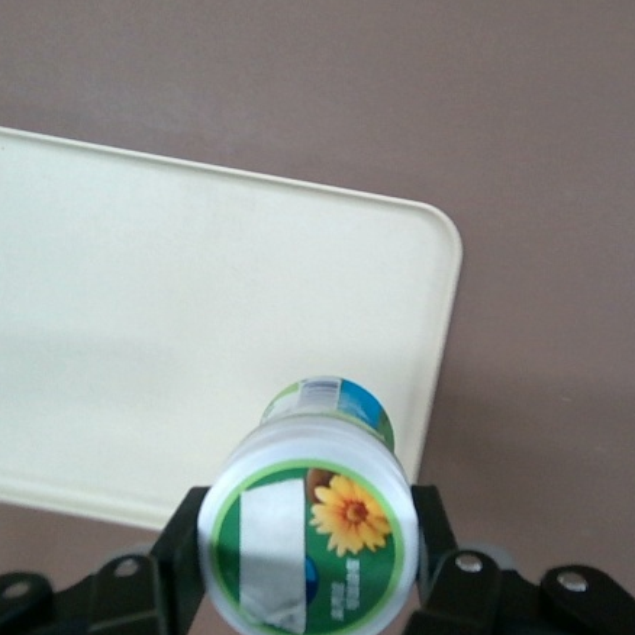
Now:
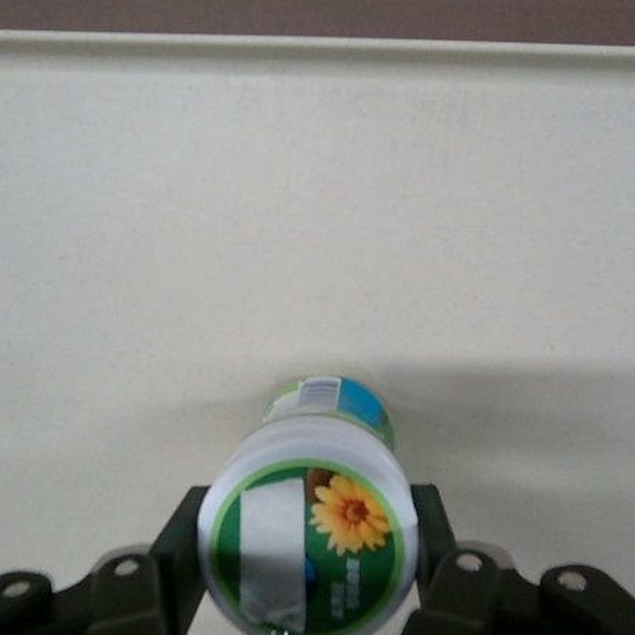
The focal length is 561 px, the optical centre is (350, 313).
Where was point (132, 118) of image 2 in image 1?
[80, 186]
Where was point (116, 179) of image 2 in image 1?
[68, 217]
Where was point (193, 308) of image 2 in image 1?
[101, 291]
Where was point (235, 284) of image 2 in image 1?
[125, 282]
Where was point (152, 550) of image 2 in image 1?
on the gripper
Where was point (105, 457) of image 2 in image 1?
[46, 364]
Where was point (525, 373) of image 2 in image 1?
[272, 350]
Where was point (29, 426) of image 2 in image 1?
[7, 342]
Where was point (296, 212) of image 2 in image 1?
[161, 249]
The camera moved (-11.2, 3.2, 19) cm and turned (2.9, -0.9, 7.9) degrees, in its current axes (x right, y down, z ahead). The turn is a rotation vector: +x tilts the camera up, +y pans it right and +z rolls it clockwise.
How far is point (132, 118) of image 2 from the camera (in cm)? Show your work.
Match in image 1: (80, 186)
Lens distortion: small
With the camera's turn undone = (80, 186) rotated by (-2.9, 0.9, -7.9) degrees = (80, 253)
Shift in y = 253 - 118 = 135 px
Pixels from centre = 253 - 313 = -60 px
Depth = (focal length × move down - pixels from centre × move ahead) / shift = (561 × 3.2 - (-60) × 19) / 135 = (1795.2 - (-1140)) / 135 = 2935.2 / 135 = 21.7 cm
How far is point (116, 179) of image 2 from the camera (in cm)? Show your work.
Match in image 1: (68, 217)
Lens distortion: small
With the camera's turn undone = (68, 217) rotated by (-2.9, 0.9, -7.9) degrees = (72, 285)
Shift in y = 285 - 179 = 106 px
Pixels from centre = 285 - 313 = -28 px
Depth = (focal length × move down - pixels from centre × move ahead) / shift = (561 × 3.2 - (-28) × 19) / 106 = (1795.2 - (-532)) / 106 = 2327.2 / 106 = 22.0 cm
